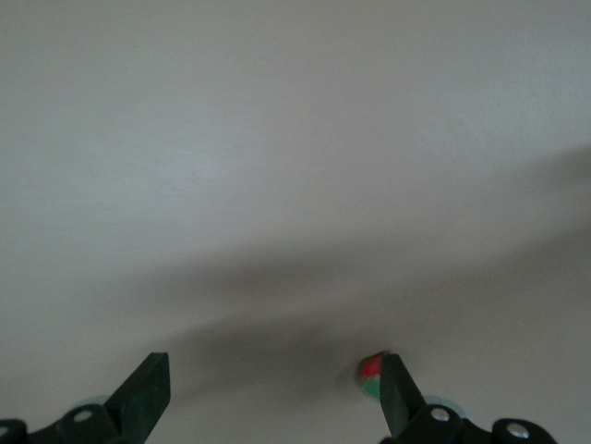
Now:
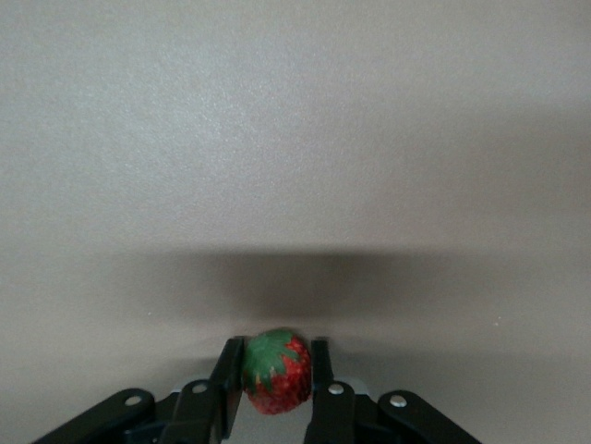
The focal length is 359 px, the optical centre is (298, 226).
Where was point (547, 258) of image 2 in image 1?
[534, 281]
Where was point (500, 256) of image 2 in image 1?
[512, 288]
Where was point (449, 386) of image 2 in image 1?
[505, 361]
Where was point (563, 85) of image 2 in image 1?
[519, 195]
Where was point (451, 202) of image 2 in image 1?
[483, 269]
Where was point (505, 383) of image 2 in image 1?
[531, 351]
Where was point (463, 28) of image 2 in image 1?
[467, 182]
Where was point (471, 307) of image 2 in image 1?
[505, 318]
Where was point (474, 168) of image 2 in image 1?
[489, 249]
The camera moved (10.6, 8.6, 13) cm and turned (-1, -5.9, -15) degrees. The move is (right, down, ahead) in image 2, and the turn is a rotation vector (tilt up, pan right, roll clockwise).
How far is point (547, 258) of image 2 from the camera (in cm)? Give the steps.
In image 1: (534, 281)
Lens distortion: small
Without the rotation = (534, 281) rotated by (1, 5.9, 15) degrees = (566, 347)
Shift in y = 347 − 258 = 89 px
Pixels from centre = 347 − 226 = 121 px
Depth = (focal length × move down − pixels from centre × move ahead) ÷ shift = (359 × 8.6 − 121 × 13) ÷ 89 = (3087.4 − 1573) ÷ 89 = 1514.4 ÷ 89 = 17.0 cm
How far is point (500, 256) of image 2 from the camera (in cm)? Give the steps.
In image 1: (512, 288)
Lens distortion: small
Without the rotation = (512, 288) rotated by (1, 5.9, 15) degrees = (539, 347)
Shift in y = 347 − 256 = 91 px
Pixels from centre = 347 − 226 = 121 px
Depth = (focal length × move down − pixels from centre × move ahead) ÷ shift = (359 × 8.6 − 121 × 13) ÷ 91 = (3087.4 − 1573) ÷ 91 = 1514.4 ÷ 91 = 16.6 cm
